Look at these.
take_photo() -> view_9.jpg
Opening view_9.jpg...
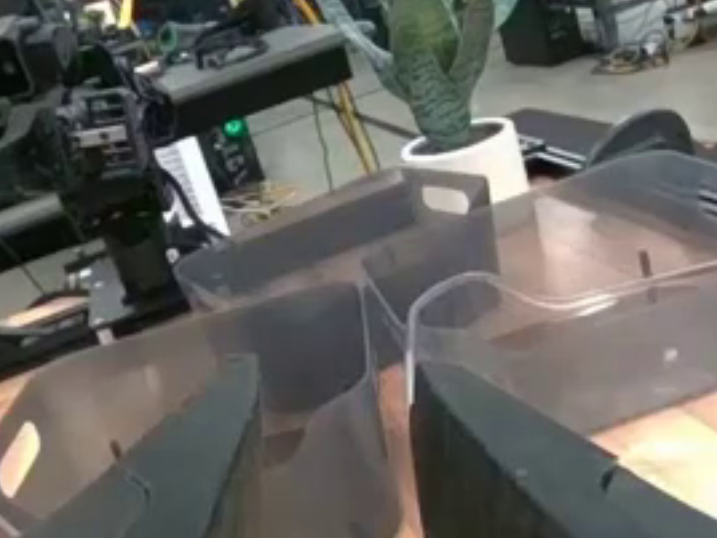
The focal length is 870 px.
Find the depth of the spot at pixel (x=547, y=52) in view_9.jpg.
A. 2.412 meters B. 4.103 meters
B

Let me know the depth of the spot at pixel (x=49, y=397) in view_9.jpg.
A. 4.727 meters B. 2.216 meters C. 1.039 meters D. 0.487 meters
D

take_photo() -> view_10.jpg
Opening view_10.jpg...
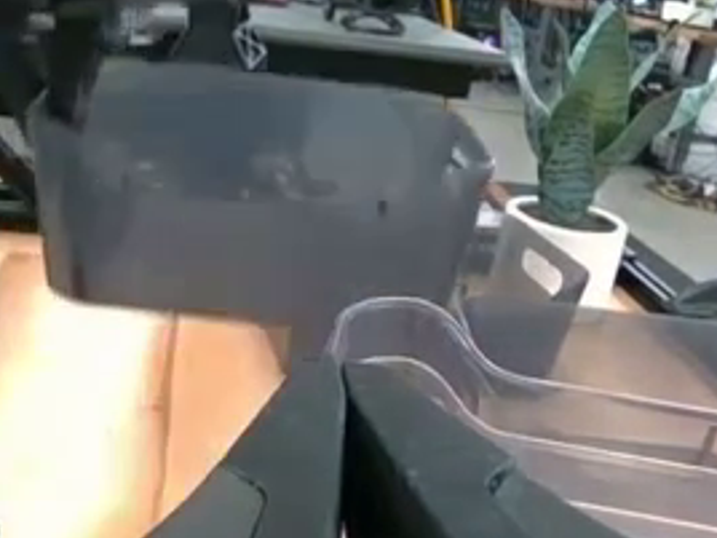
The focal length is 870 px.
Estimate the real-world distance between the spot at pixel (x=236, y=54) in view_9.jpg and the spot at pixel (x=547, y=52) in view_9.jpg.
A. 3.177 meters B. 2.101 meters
A

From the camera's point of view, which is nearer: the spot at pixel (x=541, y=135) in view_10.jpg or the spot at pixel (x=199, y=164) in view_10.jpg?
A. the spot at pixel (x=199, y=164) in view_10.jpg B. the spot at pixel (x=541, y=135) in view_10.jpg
A

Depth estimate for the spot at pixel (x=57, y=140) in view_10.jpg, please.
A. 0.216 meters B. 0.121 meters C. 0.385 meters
C

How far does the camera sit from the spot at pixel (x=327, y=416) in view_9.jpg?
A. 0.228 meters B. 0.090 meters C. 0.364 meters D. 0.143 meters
C

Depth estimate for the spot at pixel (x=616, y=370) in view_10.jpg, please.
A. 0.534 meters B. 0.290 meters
A

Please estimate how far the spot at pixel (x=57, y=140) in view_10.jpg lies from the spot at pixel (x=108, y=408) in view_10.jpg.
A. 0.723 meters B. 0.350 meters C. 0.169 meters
C

